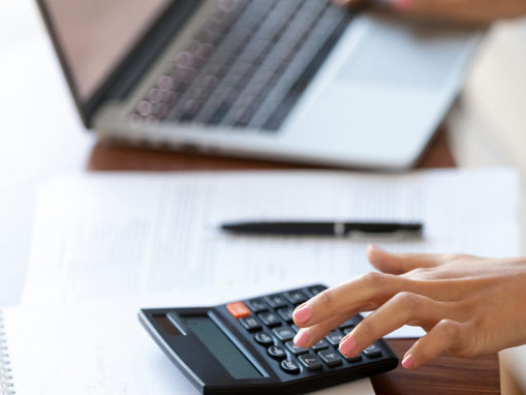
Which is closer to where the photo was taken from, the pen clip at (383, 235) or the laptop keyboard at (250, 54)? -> The pen clip.
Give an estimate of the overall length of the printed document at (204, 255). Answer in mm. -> 309 millimetres.
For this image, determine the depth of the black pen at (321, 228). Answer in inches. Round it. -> 34 inches.
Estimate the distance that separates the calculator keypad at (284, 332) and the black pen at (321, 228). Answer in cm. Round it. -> 12 centimetres.
